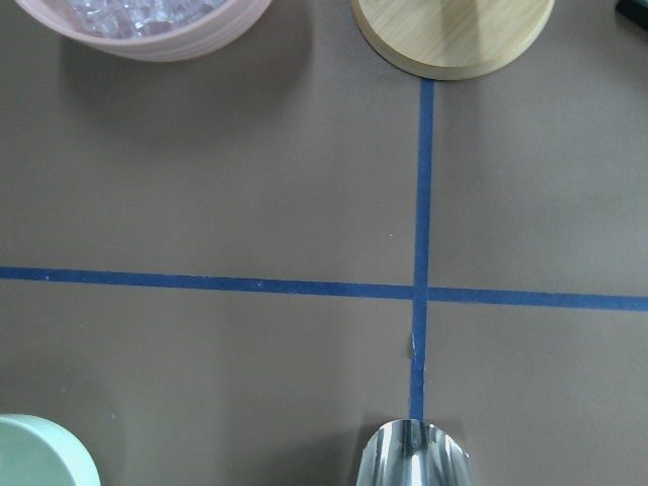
Q: camera to the spot at (384,30) distance pls
(Unit: cm)
A: 33.8 cm.
Q: From the camera, how far is the spot at (336,276) in cm?
A: 34.4 cm.
Q: Would you say the spot at (219,294) sits under 20 cm away from the camera?
A: Nope.
Q: Work out how far the spot at (67,407) is from the camera's viewpoint. (Unit: cm)
A: 35.9 cm.
Q: Guess how far the spot at (52,238) is from the lens. (Unit: cm)
A: 36.7 cm.
Q: The spot at (227,251) — depth in cm?
A: 35.3 cm.
Q: Guess how far the spot at (495,317) is from the lens. (Unit: cm)
A: 33.2 cm.
